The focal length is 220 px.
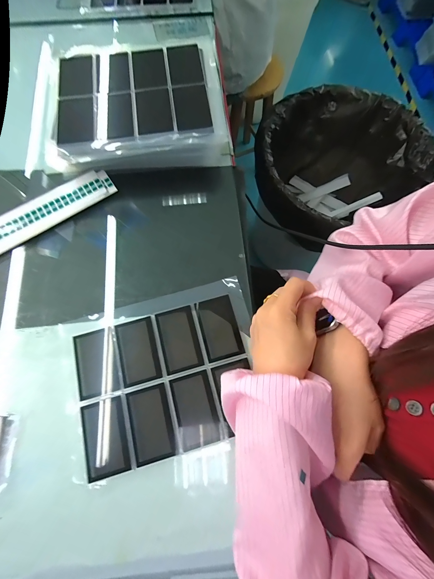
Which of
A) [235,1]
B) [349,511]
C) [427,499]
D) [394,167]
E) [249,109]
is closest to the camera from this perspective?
[427,499]

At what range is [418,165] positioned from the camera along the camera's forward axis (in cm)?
66.4

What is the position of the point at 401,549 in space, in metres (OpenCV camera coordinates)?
(0.145, 0.204, 0.171)

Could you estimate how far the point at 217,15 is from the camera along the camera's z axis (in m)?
0.62

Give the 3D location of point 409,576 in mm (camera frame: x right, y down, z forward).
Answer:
(145, 216, 164)

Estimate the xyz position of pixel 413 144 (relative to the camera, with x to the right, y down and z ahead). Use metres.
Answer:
(0.611, -0.450, 0.675)

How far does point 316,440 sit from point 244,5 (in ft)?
3.42

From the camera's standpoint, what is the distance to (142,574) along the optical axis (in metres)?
0.24

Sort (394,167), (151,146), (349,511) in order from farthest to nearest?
(394,167), (151,146), (349,511)

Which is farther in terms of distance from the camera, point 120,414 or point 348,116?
point 348,116

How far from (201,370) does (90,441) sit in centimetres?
15.7

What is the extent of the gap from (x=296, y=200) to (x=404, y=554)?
2.005 feet

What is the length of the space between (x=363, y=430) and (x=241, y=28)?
1.03 meters

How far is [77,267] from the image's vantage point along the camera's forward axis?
1.093 ft

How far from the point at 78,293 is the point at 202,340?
196 mm

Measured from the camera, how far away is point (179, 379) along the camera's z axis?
287mm

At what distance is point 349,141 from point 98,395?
3.442 ft

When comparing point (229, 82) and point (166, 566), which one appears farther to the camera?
point (229, 82)

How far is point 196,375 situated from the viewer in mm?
287

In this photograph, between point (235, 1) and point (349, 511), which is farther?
point (235, 1)

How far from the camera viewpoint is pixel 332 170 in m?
0.88

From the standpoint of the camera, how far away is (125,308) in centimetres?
31.0

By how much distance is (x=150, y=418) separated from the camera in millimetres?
275
